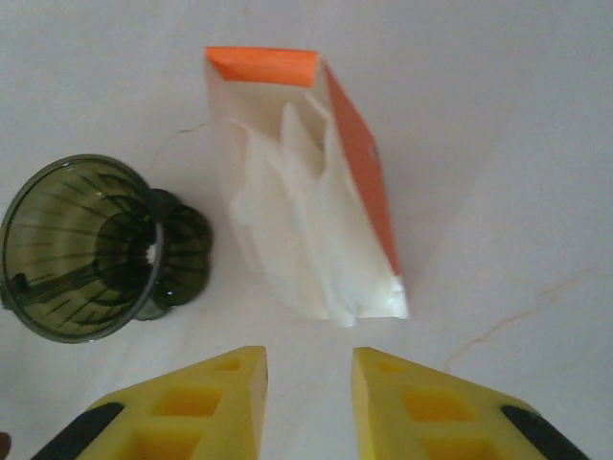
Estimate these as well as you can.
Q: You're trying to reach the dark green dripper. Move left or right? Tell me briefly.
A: Confirmed: left.
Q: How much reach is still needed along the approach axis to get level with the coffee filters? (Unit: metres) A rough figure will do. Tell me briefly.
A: 0.09 m.
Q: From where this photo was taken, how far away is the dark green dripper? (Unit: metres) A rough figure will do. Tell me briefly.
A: Around 0.25 m.
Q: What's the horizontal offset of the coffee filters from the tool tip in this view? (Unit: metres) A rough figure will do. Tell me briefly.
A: For the coffee filters: 0.01 m to the left.
